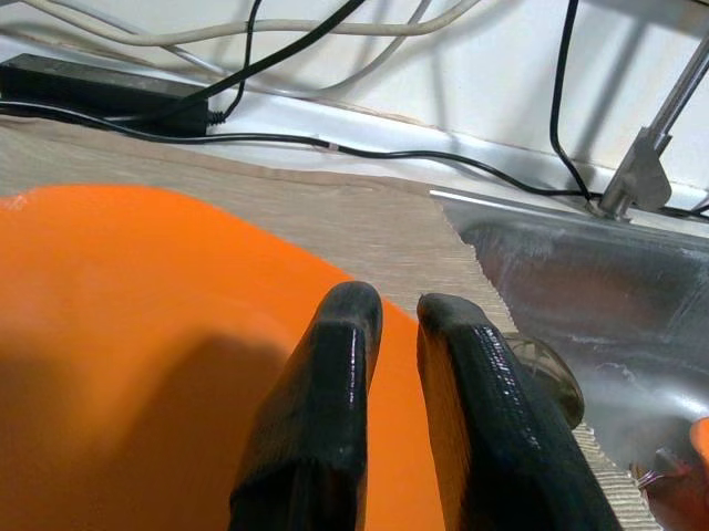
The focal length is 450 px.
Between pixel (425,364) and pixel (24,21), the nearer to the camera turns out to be pixel (425,364).
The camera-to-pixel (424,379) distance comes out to 3.7 inches.
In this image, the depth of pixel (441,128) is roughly 18.5 inches.
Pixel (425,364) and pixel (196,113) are 13.1 inches apart.
